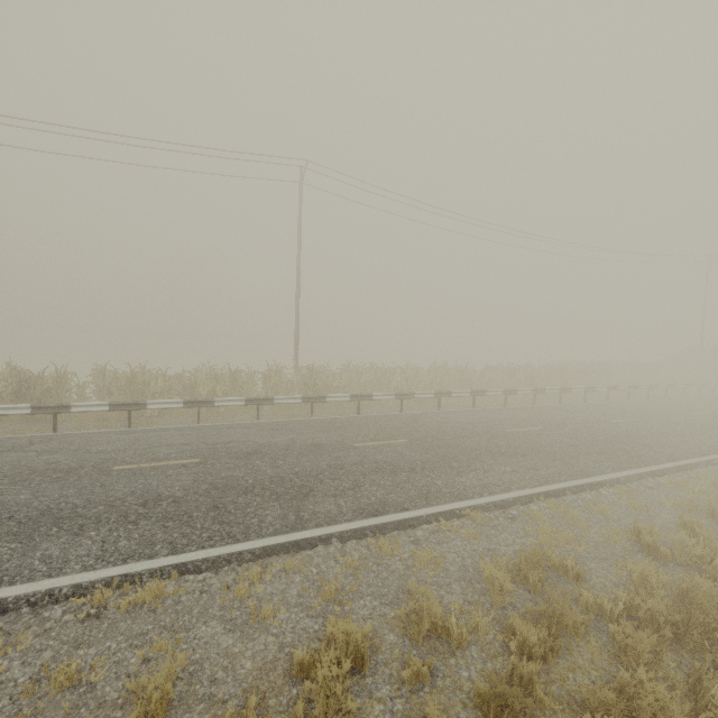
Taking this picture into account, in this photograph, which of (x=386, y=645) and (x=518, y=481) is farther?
(x=518, y=481)

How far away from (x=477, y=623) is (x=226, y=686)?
2997 millimetres

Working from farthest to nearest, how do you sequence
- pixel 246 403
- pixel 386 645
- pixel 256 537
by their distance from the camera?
pixel 246 403, pixel 256 537, pixel 386 645

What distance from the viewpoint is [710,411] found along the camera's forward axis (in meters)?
18.4

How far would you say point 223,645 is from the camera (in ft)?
13.5

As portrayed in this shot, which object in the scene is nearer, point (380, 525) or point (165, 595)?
point (165, 595)

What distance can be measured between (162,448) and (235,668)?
6825 millimetres

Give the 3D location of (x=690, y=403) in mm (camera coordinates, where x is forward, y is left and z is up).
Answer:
(20719, -19132, -2557)

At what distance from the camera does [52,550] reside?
530cm

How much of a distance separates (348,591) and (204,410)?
36.8 feet

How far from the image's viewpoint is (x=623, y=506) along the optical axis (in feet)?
26.5

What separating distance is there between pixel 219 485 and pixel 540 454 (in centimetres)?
876

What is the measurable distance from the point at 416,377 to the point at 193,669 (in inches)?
678

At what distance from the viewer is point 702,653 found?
4.36m

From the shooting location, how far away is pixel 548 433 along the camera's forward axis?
12.7m

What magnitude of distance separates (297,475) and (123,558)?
11.8ft

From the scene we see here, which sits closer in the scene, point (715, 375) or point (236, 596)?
point (236, 596)

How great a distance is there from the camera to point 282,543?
586 cm

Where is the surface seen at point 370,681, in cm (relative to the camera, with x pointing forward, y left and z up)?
(380, -12, -342)

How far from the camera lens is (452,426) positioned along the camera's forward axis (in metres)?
13.0

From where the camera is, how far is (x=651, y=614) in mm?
4500

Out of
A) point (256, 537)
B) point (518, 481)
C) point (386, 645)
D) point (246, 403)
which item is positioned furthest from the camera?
point (246, 403)
